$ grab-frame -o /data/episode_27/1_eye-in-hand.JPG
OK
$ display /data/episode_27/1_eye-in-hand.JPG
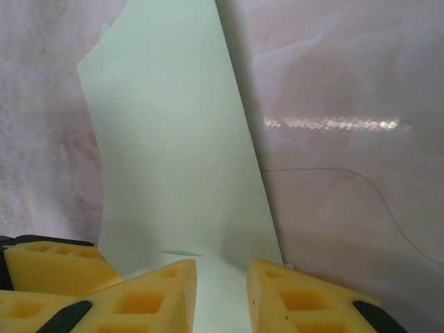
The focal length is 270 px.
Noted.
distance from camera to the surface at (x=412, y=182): 6.0 centimetres
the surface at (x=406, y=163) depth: 6.0 centimetres
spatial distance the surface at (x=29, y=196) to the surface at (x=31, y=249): 12.7 centimetres
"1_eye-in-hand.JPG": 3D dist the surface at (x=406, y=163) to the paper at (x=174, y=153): 7.6 centimetres
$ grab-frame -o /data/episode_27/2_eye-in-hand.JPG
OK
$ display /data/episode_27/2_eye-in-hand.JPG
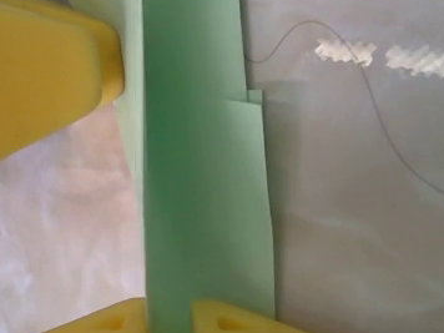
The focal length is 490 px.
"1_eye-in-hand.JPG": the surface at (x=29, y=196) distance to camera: 23.2 centimetres
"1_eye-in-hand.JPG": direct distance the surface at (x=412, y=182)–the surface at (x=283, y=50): 4.6 centimetres
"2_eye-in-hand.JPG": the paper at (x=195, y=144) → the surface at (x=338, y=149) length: 2.7 centimetres
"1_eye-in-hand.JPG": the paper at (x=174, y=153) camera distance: 10.8 centimetres
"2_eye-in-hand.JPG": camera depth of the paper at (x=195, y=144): 9.0 centimetres
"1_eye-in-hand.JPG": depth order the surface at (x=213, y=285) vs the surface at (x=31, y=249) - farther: the surface at (x=31, y=249)
